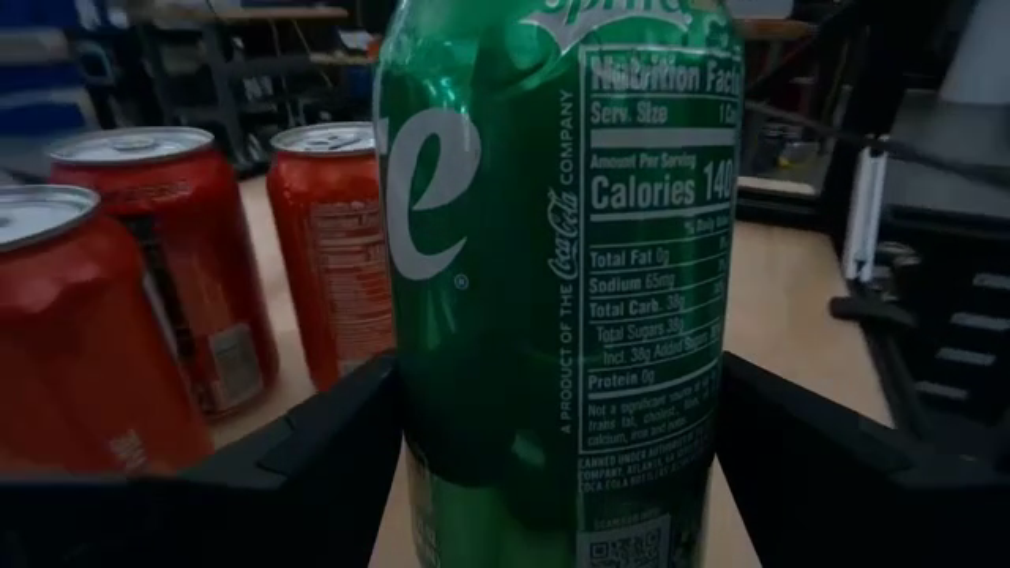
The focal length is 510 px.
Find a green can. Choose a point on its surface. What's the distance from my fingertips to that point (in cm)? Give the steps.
Where the fingertips would meet: at (555, 377), depth: about 11.0 cm
Green can: at (559, 103), depth: about 6.9 cm
Forward = object depth - fingertip depth = 6.9 - 11.0 = -4.1 cm
Right of the fingertips: about -0.3 cm
Down from the fingertips: about -4.4 cm
Total distance = sqrt(forward^2 + right^2 + down^2) = sqrt((-4.1)^2 + (-0.3)^2 + (-4.4)^2) = 6.0 cm
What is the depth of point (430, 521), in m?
0.095
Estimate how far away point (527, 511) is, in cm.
8.3
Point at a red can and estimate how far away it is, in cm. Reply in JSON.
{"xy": [155, 171], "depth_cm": 18.7}
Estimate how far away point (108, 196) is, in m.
0.181
